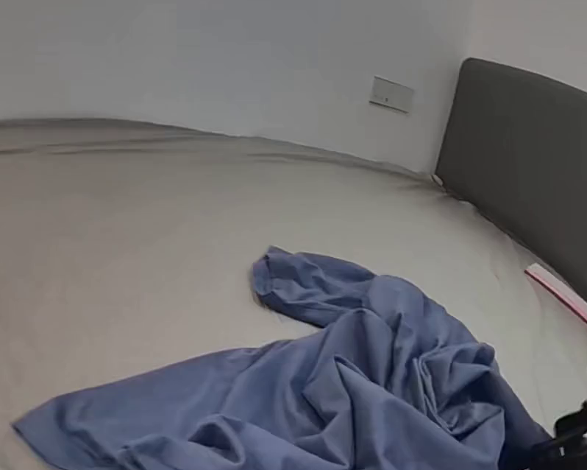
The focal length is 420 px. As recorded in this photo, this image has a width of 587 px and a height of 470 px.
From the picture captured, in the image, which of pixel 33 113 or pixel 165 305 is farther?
pixel 33 113

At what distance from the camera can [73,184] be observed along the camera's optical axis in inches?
26.79

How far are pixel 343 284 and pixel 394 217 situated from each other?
18.51 inches

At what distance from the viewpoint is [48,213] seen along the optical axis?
55.0cm

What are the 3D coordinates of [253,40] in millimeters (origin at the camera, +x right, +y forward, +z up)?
(-77, 1272, 614)

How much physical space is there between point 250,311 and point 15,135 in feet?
2.98

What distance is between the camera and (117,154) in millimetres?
904

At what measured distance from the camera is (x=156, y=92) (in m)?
1.23

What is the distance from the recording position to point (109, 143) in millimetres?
975

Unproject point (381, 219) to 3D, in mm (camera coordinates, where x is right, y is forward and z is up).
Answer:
(187, 909, 38)

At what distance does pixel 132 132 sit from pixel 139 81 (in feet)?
0.66

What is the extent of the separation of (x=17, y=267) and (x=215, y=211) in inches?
13.61

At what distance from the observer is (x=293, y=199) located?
860 millimetres

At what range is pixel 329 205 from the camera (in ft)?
2.91

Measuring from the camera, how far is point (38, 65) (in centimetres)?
105.5

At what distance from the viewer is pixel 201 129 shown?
1.33m

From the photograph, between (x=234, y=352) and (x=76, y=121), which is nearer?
(x=234, y=352)

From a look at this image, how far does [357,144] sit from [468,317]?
1.02 meters

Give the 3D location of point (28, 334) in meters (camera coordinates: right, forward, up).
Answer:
(-0.235, 0.313, -0.081)

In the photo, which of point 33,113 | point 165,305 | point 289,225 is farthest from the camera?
point 33,113

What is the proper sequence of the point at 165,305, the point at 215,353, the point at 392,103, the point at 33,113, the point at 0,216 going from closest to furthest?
the point at 215,353 → the point at 165,305 → the point at 0,216 → the point at 33,113 → the point at 392,103

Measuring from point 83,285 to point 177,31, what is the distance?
3.381 ft
